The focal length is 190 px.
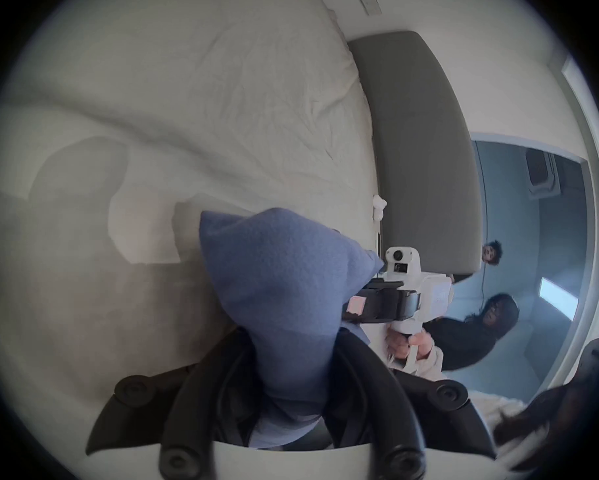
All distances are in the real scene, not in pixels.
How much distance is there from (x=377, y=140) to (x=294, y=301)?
0.923 meters

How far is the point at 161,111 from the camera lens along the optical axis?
0.062 meters

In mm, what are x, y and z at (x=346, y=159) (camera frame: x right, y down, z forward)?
(89, -152, 329)

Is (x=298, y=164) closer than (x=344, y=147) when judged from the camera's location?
Yes

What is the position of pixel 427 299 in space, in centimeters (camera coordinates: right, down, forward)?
(18.2, 8.4, 21.8)

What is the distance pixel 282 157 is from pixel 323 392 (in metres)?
0.173

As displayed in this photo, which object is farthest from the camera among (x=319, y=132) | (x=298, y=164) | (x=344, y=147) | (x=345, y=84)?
(x=345, y=84)

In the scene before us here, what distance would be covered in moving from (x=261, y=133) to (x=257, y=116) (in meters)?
0.015

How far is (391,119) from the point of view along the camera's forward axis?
0.703 meters

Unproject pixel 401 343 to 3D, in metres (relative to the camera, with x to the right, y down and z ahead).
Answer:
(0.167, 0.168, 0.246)

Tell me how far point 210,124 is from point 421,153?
0.873 m

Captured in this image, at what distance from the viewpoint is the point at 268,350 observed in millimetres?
74

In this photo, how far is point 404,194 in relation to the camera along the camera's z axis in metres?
0.720

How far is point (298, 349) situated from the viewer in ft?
0.236

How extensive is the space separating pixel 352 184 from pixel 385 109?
0.692 m

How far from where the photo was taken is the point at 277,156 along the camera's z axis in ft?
0.491

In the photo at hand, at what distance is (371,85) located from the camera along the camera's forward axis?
724mm

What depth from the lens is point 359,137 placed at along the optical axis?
1.504ft

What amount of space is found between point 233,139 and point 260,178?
0.037 metres

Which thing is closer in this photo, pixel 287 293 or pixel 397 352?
pixel 287 293

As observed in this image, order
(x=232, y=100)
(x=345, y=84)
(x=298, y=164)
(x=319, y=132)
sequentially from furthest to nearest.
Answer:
(x=345, y=84) > (x=319, y=132) > (x=298, y=164) > (x=232, y=100)

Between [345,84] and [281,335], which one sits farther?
[345,84]

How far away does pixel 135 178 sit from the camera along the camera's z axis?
6.1cm
